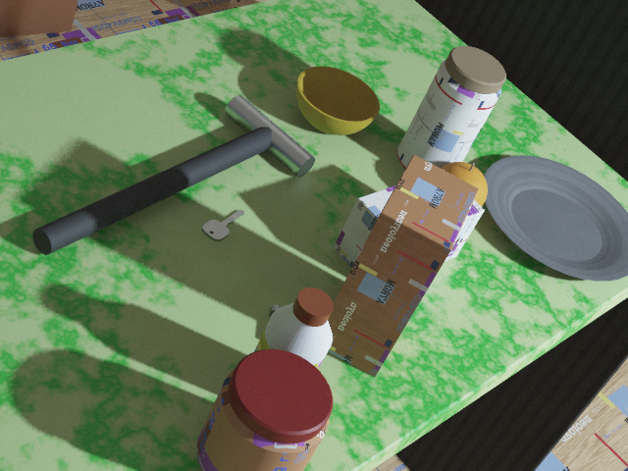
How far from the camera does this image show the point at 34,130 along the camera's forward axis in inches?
43.43

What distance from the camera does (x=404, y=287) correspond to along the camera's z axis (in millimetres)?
952

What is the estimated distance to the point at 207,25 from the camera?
133.2 cm

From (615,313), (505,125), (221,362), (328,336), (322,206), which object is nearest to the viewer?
(328,336)

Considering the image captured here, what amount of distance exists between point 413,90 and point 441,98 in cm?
19.7

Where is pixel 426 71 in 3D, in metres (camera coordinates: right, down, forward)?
(0.142, -0.207, 1.425)

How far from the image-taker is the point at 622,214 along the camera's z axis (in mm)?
1315

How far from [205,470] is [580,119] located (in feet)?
2.709

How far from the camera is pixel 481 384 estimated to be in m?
1.064

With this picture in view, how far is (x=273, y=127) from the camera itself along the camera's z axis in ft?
3.908

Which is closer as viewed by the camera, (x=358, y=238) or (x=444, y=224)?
(x=444, y=224)

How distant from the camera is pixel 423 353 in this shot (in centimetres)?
106.6

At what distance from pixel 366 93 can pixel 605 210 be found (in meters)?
0.312

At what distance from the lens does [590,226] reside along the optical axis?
1299 millimetres

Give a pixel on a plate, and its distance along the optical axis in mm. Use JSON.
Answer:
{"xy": [559, 217], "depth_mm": 1291}

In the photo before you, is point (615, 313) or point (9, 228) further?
point (615, 313)

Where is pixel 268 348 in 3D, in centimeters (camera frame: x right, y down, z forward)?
(-3.7, 9.1, 91.2)

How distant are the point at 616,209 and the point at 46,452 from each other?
29.53 inches

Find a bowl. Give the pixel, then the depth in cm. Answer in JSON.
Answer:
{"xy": [336, 100], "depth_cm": 129.5}
